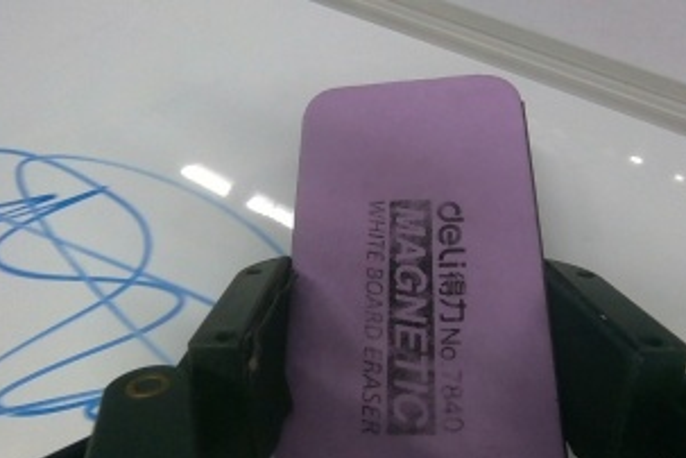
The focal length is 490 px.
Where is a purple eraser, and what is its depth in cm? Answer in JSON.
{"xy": [419, 456], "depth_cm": 7.6}
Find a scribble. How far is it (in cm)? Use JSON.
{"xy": [26, 216], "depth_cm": 13.9}
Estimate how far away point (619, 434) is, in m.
0.067
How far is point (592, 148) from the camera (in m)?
0.145
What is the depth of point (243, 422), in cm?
7.0
